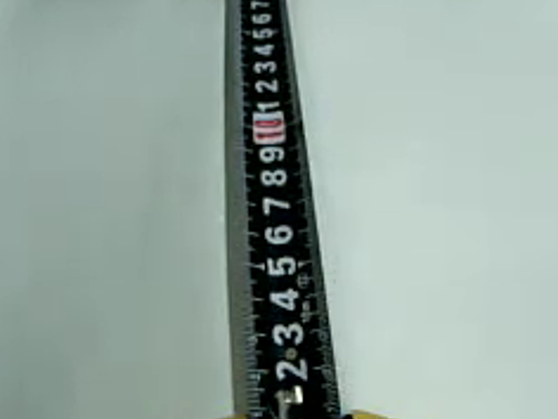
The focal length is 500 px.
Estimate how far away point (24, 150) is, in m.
0.172
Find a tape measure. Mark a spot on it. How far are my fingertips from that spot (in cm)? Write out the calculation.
Where the fingertips would meet: at (315, 396), depth ≈ 12.5 cm
Tape measure: at (289, 396), depth ≈ 12.0 cm
Ahead = object depth − fingertip depth = 12.0 − 12.5 = -0.5 cm
Right of the fingertips ≈ -0.7 cm
Down from the fingertips ≈ -0.3 cm
Distance = √(ahead² + right² + down²) = √((-0.5)² + (-0.7)² + (-0.3)²) = 0.9 cm
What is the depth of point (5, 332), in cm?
13.5
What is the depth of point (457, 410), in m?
0.131
